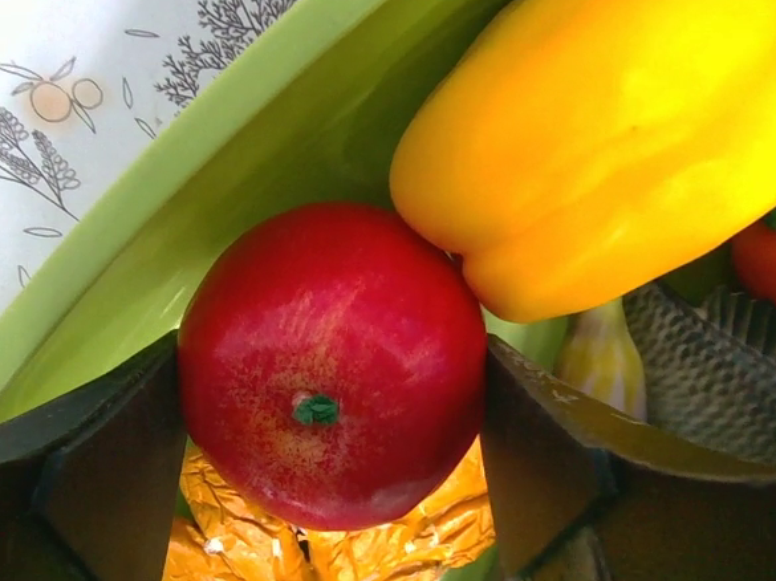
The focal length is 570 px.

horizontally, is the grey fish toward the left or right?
right
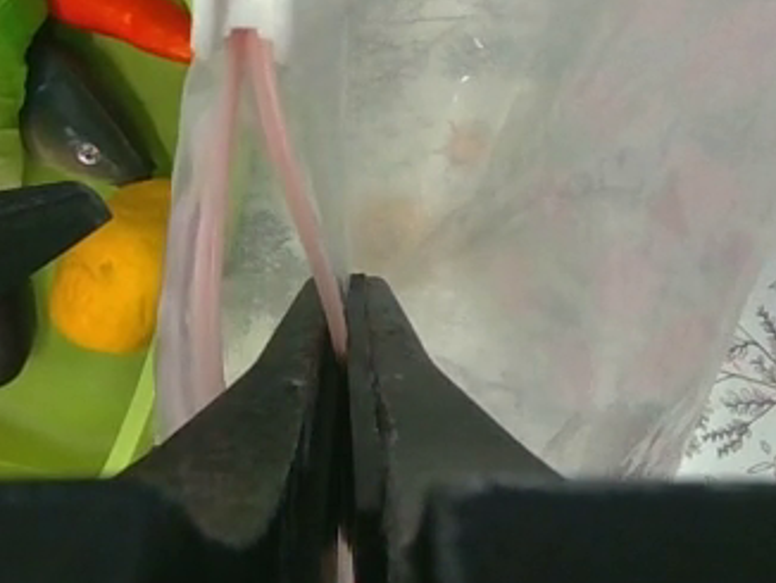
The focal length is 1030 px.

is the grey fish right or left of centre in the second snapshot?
left
